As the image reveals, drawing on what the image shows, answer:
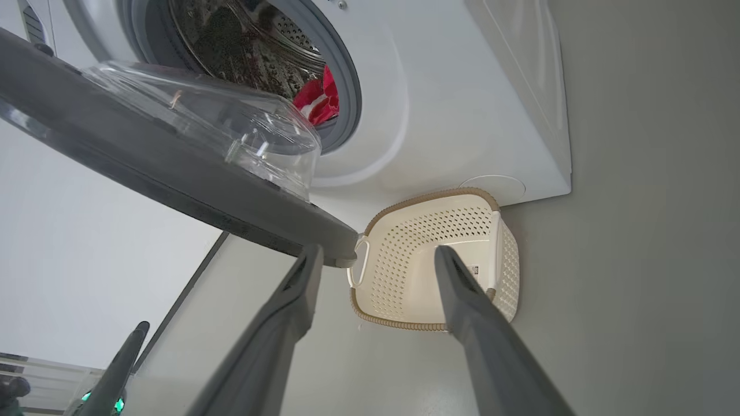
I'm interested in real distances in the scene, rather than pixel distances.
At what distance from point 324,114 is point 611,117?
1.685 ft

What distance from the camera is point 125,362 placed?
0.29 metres

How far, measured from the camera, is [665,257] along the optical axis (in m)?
0.35

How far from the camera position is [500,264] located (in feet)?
1.26

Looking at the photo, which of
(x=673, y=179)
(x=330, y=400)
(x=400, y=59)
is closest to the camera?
(x=400, y=59)

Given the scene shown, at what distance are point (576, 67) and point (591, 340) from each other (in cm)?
53.8

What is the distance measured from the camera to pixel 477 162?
1.405 feet

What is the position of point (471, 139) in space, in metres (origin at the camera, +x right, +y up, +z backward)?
(0.139, 0.129, -0.387)

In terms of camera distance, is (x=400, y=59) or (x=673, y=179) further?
(x=673, y=179)

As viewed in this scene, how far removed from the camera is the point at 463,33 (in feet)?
0.87

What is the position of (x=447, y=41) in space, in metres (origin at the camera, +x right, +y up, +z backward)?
(0.076, 0.190, -0.274)

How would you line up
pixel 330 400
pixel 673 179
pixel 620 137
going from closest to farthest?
pixel 673 179 → pixel 620 137 → pixel 330 400

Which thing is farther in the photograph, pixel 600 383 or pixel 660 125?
pixel 660 125

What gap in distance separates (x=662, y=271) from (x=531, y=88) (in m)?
0.29

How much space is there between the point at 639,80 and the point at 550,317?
1.462 feet

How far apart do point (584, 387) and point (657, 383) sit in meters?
0.08

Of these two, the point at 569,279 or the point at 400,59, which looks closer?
the point at 400,59

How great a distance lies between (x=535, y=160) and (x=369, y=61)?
0.26 metres

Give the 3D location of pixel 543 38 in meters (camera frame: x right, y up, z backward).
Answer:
(0.293, 0.332, -0.464)

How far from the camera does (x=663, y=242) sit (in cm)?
36.2

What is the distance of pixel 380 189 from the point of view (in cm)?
55.6

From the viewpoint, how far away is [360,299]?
547mm

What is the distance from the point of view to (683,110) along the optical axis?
401 mm
